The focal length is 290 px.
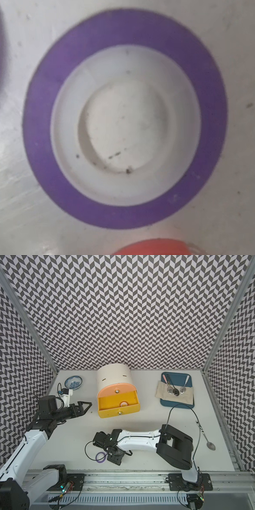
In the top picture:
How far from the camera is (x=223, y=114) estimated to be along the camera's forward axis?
3.59 inches

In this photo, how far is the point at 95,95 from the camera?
8.0cm

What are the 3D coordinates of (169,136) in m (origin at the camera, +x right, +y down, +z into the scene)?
(0.011, 0.003, 0.089)

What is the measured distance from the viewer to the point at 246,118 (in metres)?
0.094

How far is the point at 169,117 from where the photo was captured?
87mm

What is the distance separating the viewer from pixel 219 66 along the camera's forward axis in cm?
8.8

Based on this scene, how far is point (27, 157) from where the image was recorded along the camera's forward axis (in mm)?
79

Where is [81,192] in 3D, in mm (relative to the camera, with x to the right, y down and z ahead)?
(-14, 19, 85)

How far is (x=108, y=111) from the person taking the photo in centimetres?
8.2

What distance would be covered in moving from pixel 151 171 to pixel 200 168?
1.5 centimetres

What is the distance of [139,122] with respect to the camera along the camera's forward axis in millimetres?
86

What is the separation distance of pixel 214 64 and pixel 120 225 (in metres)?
0.051

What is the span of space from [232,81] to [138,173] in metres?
0.035

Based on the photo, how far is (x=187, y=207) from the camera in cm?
9.6

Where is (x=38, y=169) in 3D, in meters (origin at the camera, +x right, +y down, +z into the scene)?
(-0.026, 0.012, 0.080)

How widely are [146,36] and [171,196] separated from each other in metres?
0.044
